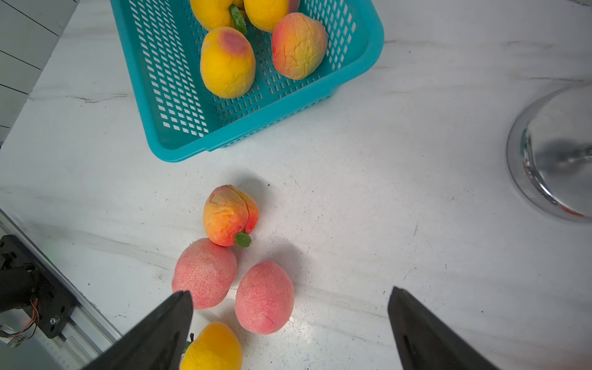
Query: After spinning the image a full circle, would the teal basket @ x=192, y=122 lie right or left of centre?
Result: Left.
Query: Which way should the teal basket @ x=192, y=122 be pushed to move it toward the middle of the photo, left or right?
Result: Right.
